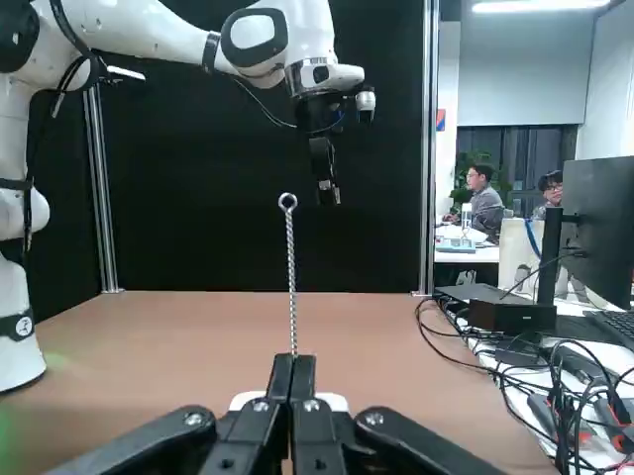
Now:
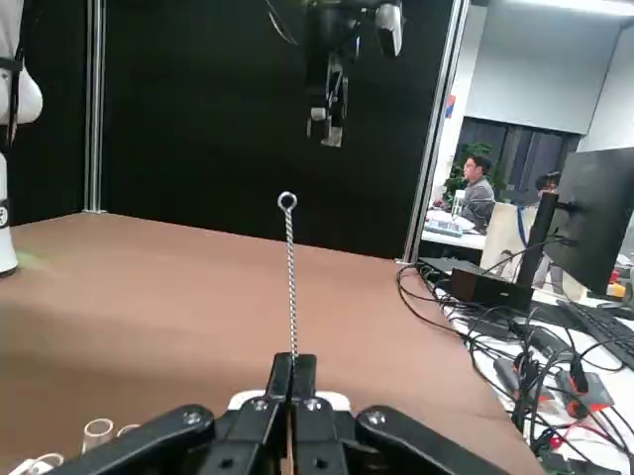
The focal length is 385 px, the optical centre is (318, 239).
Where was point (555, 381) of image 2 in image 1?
[595, 411]
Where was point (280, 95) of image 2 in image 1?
[273, 152]
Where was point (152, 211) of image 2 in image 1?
[167, 282]
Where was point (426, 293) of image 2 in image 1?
[448, 327]
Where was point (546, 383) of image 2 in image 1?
[585, 416]
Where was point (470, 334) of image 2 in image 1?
[498, 369]
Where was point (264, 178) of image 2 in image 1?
[269, 233]
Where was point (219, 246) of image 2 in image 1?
[236, 309]
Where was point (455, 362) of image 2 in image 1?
[486, 405]
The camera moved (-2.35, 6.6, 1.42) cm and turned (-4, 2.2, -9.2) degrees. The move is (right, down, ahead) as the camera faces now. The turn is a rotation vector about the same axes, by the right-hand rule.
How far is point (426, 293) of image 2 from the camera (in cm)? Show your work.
Same point in image 1: (448, 327)
Lens distortion: small
Without the rotation = (448, 327) rotated by (4, -2.2, 9.2) degrees = (417, 316)
Shift in y = 316 - 293 = 23 px
Pixels from centre = 316 - 239 = 77 px
Depth = (focal length × move down - pixels from centre × move ahead) / shift = (385 × 6.6 - 77 × 1.42) / 23 = (2541 - 109.34) / 23 = 2431.66 / 23 = 105.7 cm
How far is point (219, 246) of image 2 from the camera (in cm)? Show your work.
Same point in image 1: (236, 309)
Lens distortion: small
Without the rotation = (236, 309) rotated by (4, -2.2, 9.2) degrees = (213, 267)
Shift in y = 267 - 246 = 21 px
Pixels from centre = 267 - 239 = 28 px
Depth = (focal length × move down - pixels from centre × move ahead) / shift = (385 × 6.6 - 28 × 1.42) / 21 = (2541 - 39.76) / 21 = 2501.24 / 21 = 119.1 cm
